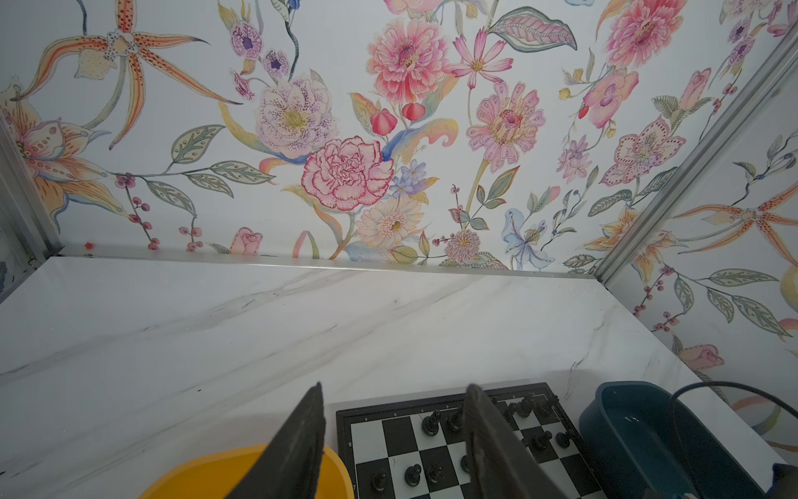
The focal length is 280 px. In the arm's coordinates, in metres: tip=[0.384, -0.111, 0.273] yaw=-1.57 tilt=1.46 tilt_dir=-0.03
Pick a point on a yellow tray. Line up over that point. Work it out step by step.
Yellow tray: pixel (207, 475)
Where the gripper would land: below the image
Gap right in the image ≈ -0.101 m
Gap up in the image ≈ 0.044 m
Image right, in the arm's axes = (cos(yaw), sin(yaw)) = (cos(-1.57), sin(-1.57)) = (0.001, -1.000)
Image up, in the arm's axes = (-sin(yaw), cos(yaw)) = (1.000, 0.001)
Move = gap right × image right + gap up × image up = -0.101 × (0.001, -1.000) + 0.044 × (1.000, 0.001) = (0.044, 0.101) m
Target = tip + move = (0.384, -0.111) + (0.044, 0.101) = (0.428, -0.010) m
Length of the move = √(0.044² + 0.101²) = 0.110 m
Already lined up (within 0.02 m)? 0.110 ≥ 0.02, so no
